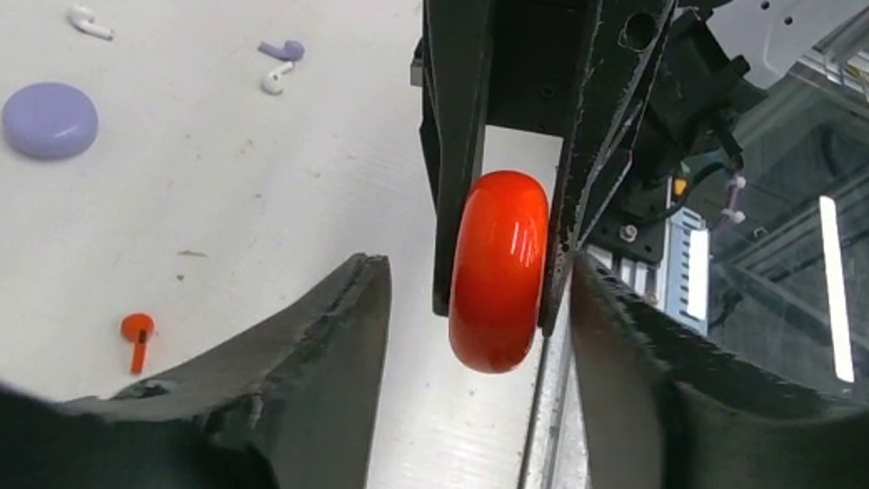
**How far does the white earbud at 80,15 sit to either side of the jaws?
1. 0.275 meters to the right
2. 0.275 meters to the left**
2

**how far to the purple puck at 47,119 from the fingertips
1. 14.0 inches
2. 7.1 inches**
1

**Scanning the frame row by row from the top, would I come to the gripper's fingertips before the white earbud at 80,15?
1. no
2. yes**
1

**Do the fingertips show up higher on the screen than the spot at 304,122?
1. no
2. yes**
1

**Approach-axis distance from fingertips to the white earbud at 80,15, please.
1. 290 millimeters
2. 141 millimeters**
1

